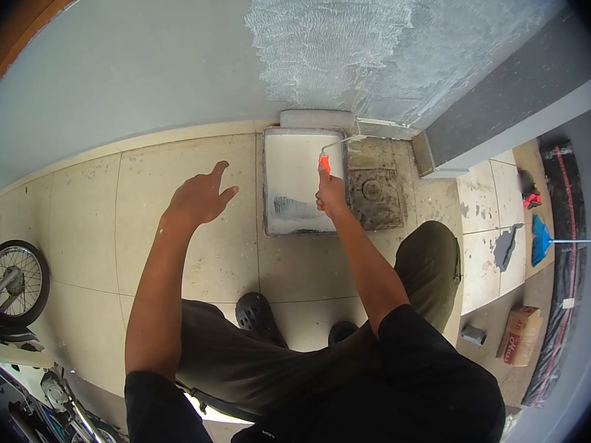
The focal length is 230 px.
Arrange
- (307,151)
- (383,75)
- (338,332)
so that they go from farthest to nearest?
(307,151)
(338,332)
(383,75)

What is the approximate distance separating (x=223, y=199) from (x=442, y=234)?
53.6cm

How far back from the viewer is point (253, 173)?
761 millimetres

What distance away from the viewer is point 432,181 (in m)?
0.814

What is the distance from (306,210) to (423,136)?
54.4cm

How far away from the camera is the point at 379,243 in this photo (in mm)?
773

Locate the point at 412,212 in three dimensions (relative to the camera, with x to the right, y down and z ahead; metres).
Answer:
(0.451, -0.035, 0.791)

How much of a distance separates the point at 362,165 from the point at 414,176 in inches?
8.96

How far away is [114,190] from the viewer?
2.334 feet

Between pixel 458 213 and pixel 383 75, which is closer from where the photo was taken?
pixel 383 75

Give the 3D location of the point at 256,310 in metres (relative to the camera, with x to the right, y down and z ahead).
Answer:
(-0.120, 0.278, 0.659)

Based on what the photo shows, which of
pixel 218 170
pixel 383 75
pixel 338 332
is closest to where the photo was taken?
pixel 218 170

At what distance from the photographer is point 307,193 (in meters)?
0.735

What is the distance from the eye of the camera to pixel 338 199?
19.86 inches

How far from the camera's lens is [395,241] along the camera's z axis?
30.70 inches

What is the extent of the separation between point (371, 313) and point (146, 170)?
87.7 centimetres

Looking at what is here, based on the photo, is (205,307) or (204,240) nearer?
(205,307)

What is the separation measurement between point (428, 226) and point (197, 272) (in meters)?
0.739

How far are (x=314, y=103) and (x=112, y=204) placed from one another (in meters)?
0.863

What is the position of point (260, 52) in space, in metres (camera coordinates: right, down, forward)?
(-0.076, -0.372, 0.393)

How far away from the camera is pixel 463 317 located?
2.781ft

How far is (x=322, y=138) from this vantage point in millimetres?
748

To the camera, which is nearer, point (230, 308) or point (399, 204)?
point (230, 308)
